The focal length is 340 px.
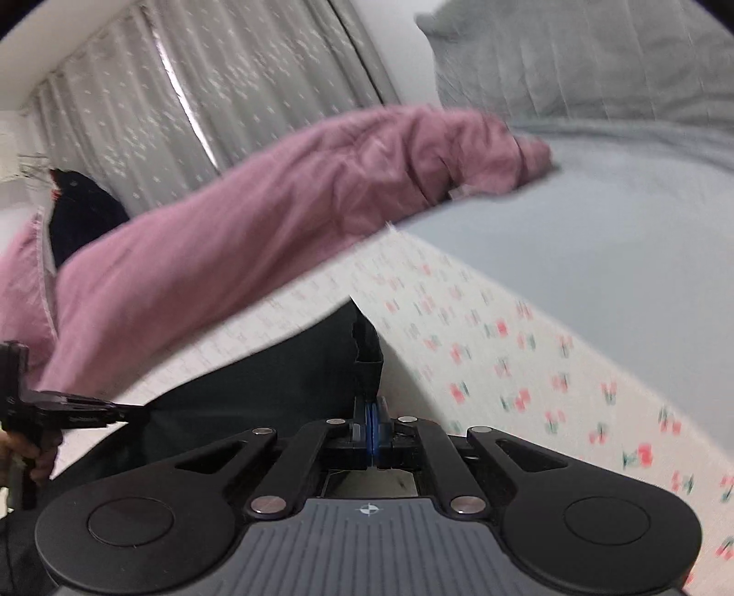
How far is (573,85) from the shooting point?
53.0 centimetres

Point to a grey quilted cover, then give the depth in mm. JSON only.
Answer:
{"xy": [597, 78], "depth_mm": 455}

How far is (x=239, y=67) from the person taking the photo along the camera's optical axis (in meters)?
1.58

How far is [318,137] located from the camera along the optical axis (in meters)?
0.50

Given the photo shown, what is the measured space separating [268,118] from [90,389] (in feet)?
6.27

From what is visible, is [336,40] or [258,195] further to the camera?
[336,40]

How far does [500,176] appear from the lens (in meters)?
0.44

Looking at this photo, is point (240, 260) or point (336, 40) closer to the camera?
point (240, 260)

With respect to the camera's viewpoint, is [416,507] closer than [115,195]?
Yes

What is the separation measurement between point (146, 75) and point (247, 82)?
778 mm

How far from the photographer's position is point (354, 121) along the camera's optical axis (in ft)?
1.70

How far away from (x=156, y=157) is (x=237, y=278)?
197.5 cm

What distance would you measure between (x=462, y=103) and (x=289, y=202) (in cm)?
98.2

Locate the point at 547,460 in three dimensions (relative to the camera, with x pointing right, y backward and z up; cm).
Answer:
(4.1, -6.8, -3.3)

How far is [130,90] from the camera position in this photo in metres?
1.45

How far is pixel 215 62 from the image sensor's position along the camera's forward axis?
152.2cm

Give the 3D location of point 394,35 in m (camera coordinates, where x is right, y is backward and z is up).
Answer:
(0.127, -1.414, 1.620)

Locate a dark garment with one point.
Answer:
[83,211]

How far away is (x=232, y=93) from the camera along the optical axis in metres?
1.65
